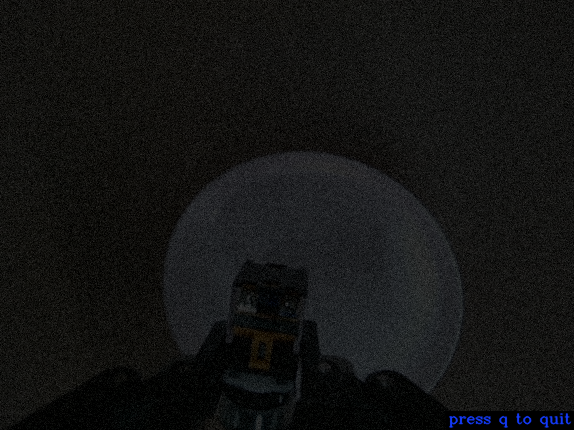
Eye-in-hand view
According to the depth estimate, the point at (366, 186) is 0.206 m from the camera.
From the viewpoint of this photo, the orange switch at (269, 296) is 0.135 m away.
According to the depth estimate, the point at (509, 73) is 0.190 m from the camera.
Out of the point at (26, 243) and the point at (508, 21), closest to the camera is the point at (508, 21).
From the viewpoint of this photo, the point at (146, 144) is 0.235 m away.
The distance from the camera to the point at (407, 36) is 0.196 m.
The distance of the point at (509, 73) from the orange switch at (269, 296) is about 0.179 m.
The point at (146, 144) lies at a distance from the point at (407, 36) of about 0.177 m.
